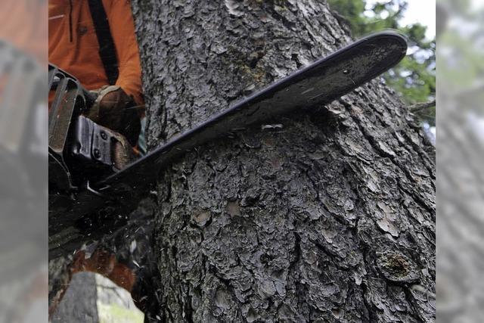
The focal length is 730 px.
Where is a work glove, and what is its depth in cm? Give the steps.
Pixel: (116, 112)
Endpoints: (96, 90), (138, 135)
Size in pixels = √((138 - 96)² + (135 - 90)²) = 62 px
Actual size ≈ 13.0 cm
Depth = focal length × actual size / size in pixels = 730 × 13.0 / 62 = 153.1 cm
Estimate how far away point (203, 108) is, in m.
1.332
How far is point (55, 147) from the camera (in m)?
1.348
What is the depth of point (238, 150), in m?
1.271
